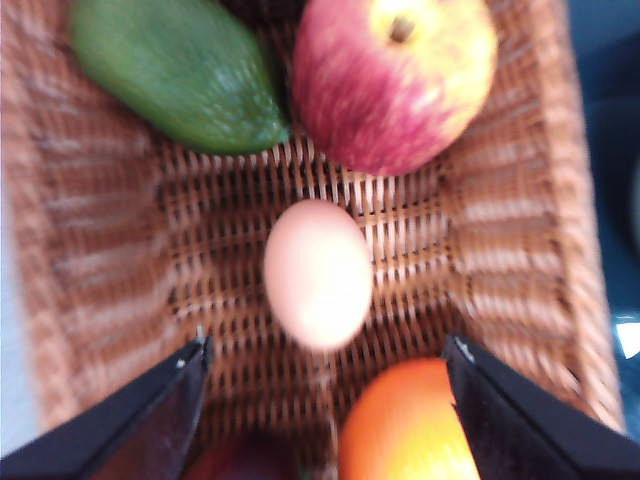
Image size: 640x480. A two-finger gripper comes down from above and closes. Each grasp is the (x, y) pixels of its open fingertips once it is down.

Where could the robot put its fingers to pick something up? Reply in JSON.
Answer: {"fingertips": [[240, 271], [388, 269]]}

